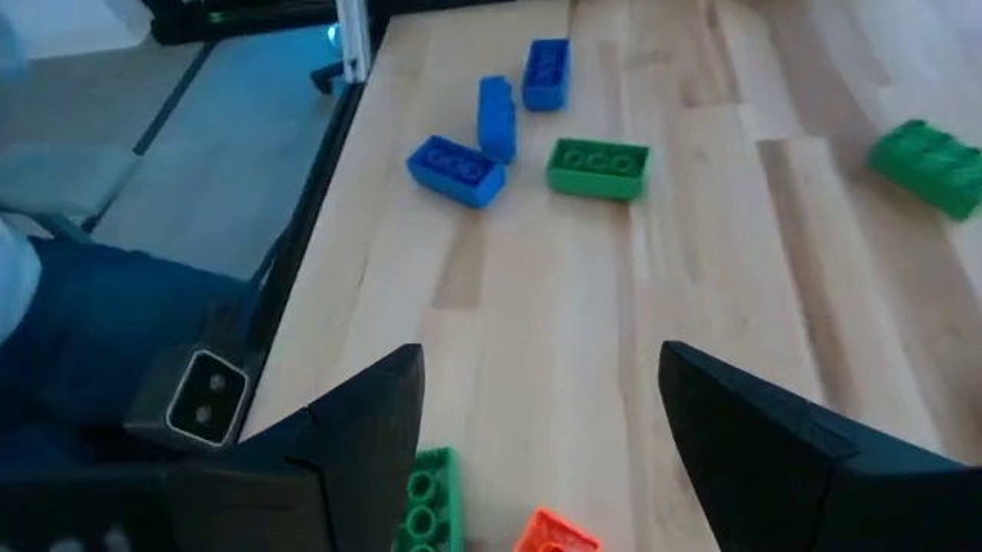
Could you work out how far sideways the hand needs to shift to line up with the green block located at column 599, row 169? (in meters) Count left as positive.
-0.055
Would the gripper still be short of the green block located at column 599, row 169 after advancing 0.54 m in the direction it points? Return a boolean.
false
